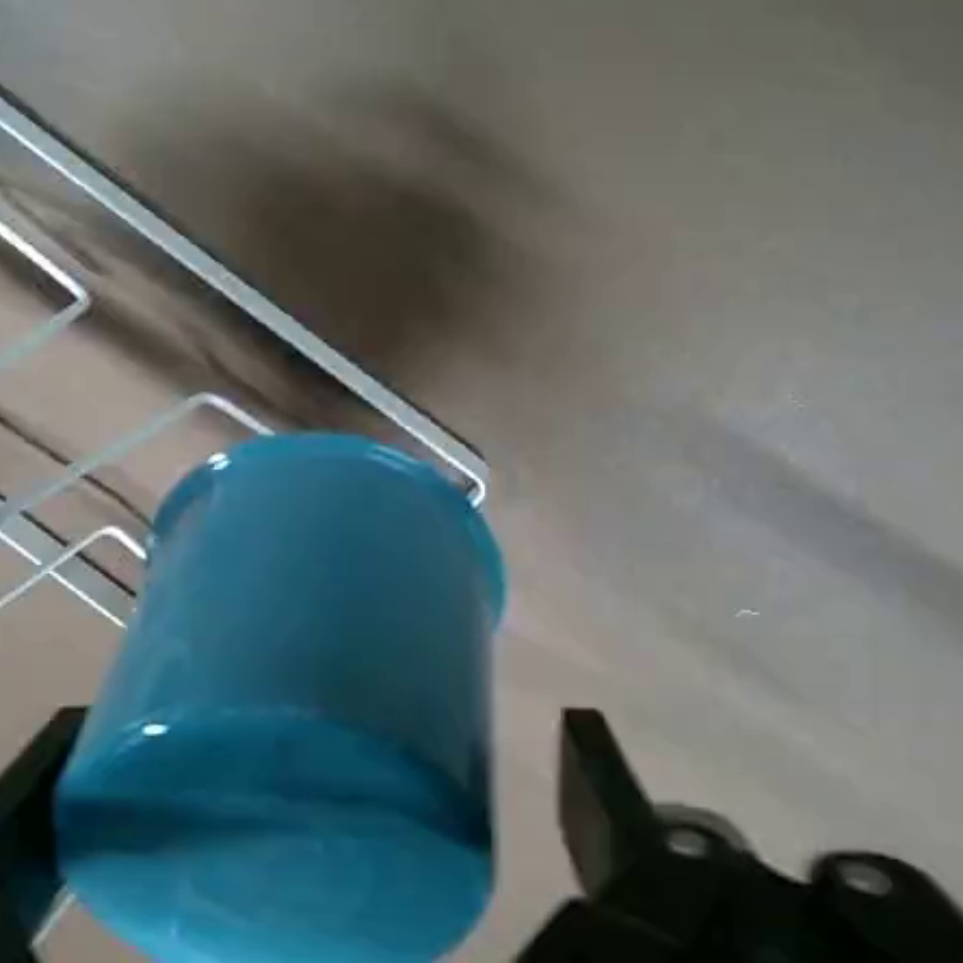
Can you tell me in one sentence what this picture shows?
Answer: A shiny blue cup hangs upside down on a white wire rack, with the black fingers of a gripper on either side of it.
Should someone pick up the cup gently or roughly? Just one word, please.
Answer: Gently
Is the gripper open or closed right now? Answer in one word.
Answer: Open
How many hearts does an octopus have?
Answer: An octopus has three hearts.
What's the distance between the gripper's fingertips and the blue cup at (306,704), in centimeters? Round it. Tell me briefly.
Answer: Estimated at 5 centimetres.
